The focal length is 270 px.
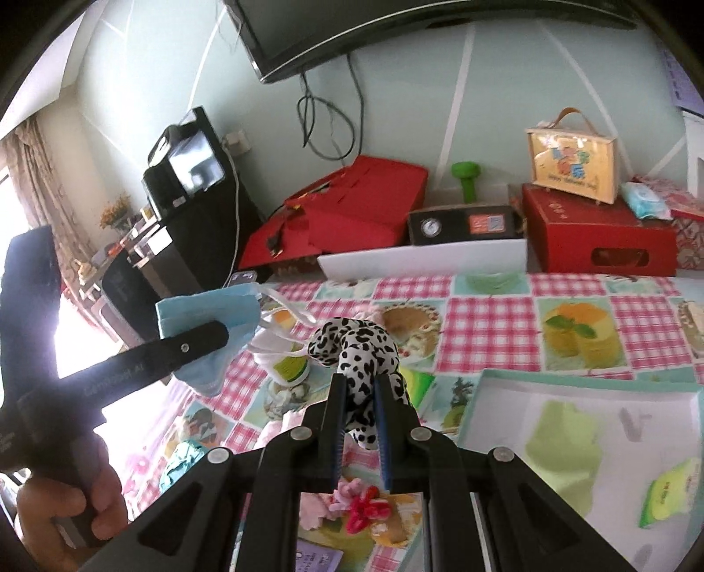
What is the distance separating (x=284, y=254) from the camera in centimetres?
63.5

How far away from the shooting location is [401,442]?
0.250 feet

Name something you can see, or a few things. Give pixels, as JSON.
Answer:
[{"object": "teal-rimmed box", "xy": [585, 445]}]

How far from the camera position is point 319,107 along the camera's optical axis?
0.591 meters

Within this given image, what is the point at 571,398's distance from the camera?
19.4 centimetres

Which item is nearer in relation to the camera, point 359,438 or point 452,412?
point 359,438

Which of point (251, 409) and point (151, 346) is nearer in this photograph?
point (151, 346)

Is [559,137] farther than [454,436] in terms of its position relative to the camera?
Yes

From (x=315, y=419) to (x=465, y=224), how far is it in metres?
0.403

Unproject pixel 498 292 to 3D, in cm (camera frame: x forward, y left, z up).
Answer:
(34.1, -19.6, 2.4)

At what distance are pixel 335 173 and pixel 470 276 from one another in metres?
0.440

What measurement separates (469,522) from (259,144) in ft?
3.189

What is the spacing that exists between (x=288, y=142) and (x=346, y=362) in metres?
0.813

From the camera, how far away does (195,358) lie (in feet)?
0.445

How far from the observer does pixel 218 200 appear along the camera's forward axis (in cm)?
68.2

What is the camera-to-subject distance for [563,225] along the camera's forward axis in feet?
1.127

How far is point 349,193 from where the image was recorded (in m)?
0.527

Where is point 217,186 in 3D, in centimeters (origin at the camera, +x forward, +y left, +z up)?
(67.2, 42.0, 37.1)
